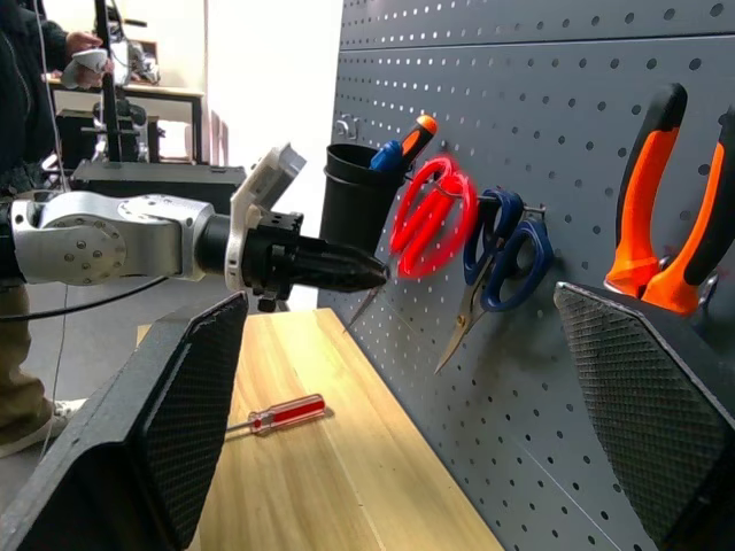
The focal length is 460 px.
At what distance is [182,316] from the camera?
0.261ft

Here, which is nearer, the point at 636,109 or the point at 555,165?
the point at 636,109

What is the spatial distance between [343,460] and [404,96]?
0.389 metres

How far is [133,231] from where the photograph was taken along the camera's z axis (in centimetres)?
31.6

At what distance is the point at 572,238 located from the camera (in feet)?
0.995

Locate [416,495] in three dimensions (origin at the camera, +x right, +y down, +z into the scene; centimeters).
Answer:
(5.0, 20.8, 42.2)

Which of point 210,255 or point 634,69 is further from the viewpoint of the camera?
point 210,255

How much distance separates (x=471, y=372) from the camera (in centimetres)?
42.0

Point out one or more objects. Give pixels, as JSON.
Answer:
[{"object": "person", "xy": [23, 69]}]

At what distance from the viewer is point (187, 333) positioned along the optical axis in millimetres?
74

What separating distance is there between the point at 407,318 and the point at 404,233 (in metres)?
0.171

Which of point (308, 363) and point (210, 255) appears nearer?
point (210, 255)

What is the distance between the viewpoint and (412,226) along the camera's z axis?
0.369 m

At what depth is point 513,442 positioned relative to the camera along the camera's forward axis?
0.373 meters

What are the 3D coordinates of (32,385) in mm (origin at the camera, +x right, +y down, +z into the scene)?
(-758, 255, 1021)

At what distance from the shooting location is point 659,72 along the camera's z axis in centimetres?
24.2

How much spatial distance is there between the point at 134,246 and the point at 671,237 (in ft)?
1.111

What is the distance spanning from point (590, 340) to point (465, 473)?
1.301 feet
